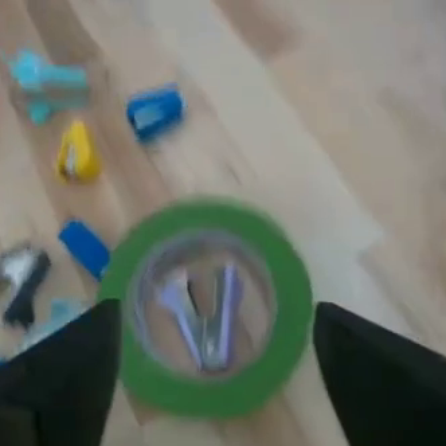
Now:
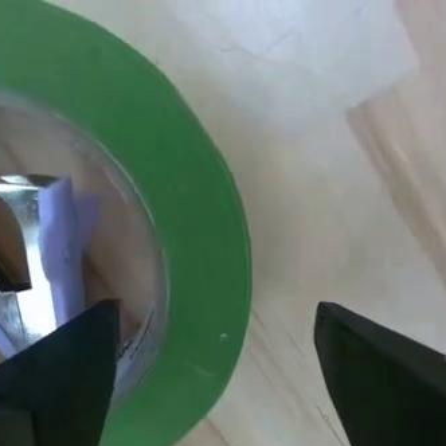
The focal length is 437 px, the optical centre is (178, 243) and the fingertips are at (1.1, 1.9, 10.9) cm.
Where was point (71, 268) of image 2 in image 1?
[231, 307]
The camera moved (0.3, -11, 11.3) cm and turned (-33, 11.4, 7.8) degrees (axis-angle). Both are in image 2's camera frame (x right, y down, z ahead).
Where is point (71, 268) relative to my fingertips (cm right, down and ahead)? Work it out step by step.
Same point in image 1: (231, 307)
Lens distortion: small
Corrected for the turn = (231, 307) rotated by (33, -11.4, -7.8) degrees = (132, 40)
Shift in y = 40 − 268 = -228 px
Pixels from centre = 40 − 243 = -203 px
Depth = (focal length × move down − pixels from centre × move ahead) / shift = (437 × (-11) − (-203) × 11.3) / (-228) = (-4807 − (-2293.9)) / (-228) = -2513.1 / (-228) = 11.0 cm
Right of the camera = (x − centre x) × depth / focal length = (71 − 178) × 11.0 / 437 = -2.7 cm
Down from the camera = (y − centre y) × depth / focal length = (268 − 243) × 11.0 / 437 = 0.6 cm
From the fingertips = (right, down, depth) − fingertips = (-2.7, 0.6, 11.0) − (1.1, 1.9, 10.9) = (-3.8, -1.3, 0.1) cm
If I closed now, would that point be between the fingertips? maybe
